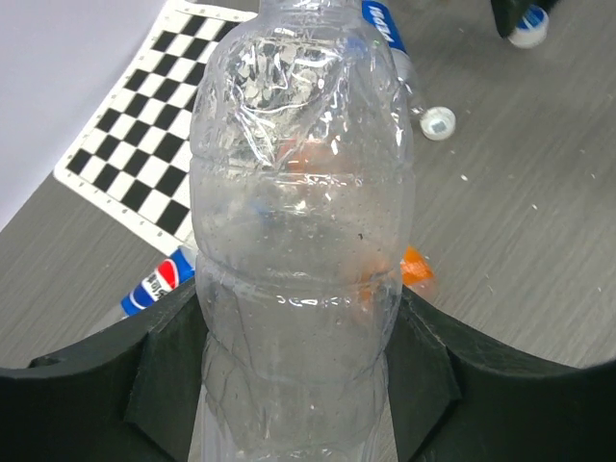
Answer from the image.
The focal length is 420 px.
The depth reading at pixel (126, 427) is three inches.
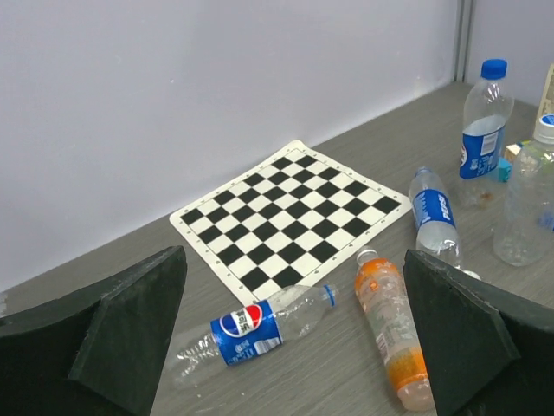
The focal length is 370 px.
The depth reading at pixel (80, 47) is twenty-three inches.
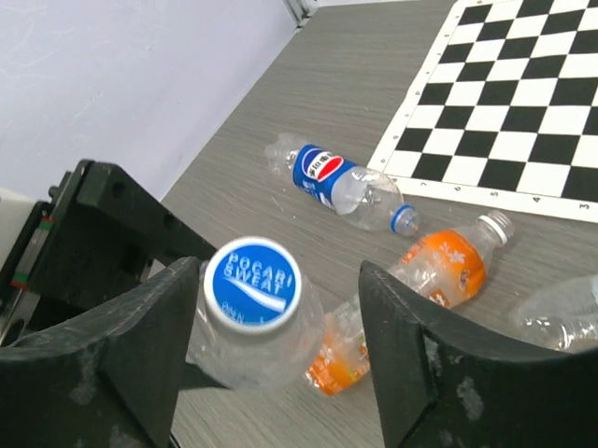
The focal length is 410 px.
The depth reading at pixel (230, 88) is thirty-two inches.
